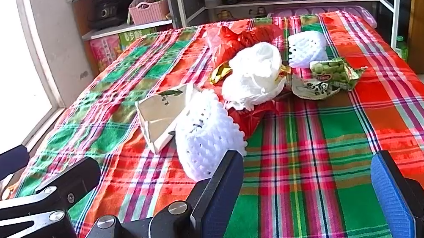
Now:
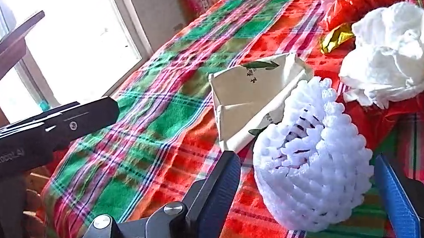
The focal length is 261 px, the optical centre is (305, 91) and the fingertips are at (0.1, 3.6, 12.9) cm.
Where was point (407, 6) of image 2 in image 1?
[264, 45]
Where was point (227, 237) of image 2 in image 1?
[163, 198]
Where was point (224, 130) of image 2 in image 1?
[151, 136]
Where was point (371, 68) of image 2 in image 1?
[239, 85]
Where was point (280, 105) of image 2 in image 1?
[186, 115]
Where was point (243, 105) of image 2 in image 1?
[162, 120]
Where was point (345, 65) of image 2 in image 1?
[224, 86]
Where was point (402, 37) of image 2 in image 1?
[260, 65]
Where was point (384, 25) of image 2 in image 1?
[249, 59]
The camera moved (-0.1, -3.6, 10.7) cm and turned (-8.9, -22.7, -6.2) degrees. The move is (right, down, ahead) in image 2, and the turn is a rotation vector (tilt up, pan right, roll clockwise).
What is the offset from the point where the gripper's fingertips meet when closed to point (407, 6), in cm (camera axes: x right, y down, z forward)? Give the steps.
Match in image 1: (264, 45)
Lens distortion: too large to triangulate
Depth ≈ 18.7 cm
Right of the camera ≈ 8.0 cm
Down from the camera ≈ -6.7 cm
Offset = (right, down, depth) - fingertips = (8.0, -6.7, 18.7) - (0.1, 3.6, 12.9) = (7.9, -10.3, 5.8) cm
Between the fingers? no
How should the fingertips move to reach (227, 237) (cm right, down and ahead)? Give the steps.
Match in image 1: (163, 198)
Lens distortion: large, but it mostly cancels out here
With the camera's turn undone = (163, 198) rotated by (8.9, 22.7, 6.2) degrees = (275, 135)
Disparity in y = 135 - 237 = -102 px
Pixels from centre = 135 - 91 = 44 px
Depth = (focal length * move down - pixels from centre * move ahead) / disparity = (261 * (-3.6) - 44 * 10.7) / (-102) = (-939.6 - 470.8) / (-102) = -1410.4 / (-102) = 13.8 cm
Right of the camera ≈ -4.9 cm
Down from the camera ≈ 9.1 cm
Offset = (right, down, depth) - fingertips = (-4.9, 9.1, 13.8) - (0.1, 3.6, 12.9) = (-5.0, 5.5, 0.9) cm
Between the fingers? no
